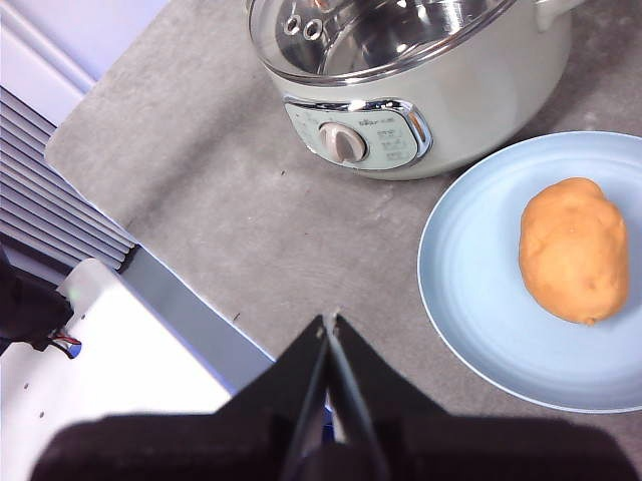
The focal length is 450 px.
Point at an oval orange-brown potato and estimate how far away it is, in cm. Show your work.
Pixel: (574, 251)
Edge pixels: (573, 177), (573, 321)
Apparent size = 321 − 177 = 144 px
Real size ≈ 9.0 cm
Depth = focal length × real size ÷ apparent size = 450 × 9.0 ÷ 144 = 28.1 cm
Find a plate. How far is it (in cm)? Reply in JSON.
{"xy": [556, 363], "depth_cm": 29.1}
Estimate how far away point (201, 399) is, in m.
0.40
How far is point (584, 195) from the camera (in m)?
0.28
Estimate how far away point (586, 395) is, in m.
0.27
